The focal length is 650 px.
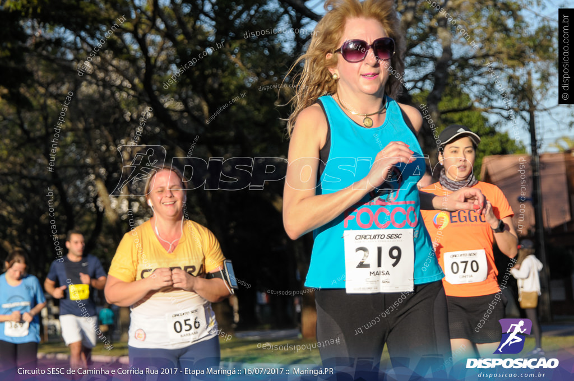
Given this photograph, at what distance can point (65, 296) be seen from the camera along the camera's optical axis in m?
7.64

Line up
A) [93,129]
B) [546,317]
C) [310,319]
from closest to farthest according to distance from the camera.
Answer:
1. [310,319]
2. [93,129]
3. [546,317]

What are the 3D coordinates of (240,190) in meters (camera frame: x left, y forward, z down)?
(1.32, 18.14, -0.01)

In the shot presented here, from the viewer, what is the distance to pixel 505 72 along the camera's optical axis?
10.8 m

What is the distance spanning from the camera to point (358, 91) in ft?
7.97

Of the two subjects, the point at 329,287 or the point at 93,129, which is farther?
the point at 93,129

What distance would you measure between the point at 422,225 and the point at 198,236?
1808 millimetres

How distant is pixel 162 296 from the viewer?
147 inches

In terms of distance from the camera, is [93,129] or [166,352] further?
[93,129]

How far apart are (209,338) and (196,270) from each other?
40 cm

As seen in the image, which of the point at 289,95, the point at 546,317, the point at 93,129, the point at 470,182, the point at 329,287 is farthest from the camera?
the point at 546,317

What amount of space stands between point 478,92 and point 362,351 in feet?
33.2

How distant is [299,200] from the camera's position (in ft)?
7.14

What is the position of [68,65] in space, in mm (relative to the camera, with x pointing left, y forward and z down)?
(5153, 15195, -2936)

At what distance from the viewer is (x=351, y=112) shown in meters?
2.42

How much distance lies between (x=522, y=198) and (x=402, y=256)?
6502 mm

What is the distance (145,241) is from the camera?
12.5 ft

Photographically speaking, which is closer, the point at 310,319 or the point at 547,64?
the point at 547,64

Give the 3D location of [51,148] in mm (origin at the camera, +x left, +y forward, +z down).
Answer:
(6443, 17688, -1144)

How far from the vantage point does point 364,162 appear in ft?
7.41

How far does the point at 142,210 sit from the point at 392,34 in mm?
13463

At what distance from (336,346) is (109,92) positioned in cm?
1626

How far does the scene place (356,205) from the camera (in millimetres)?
2283
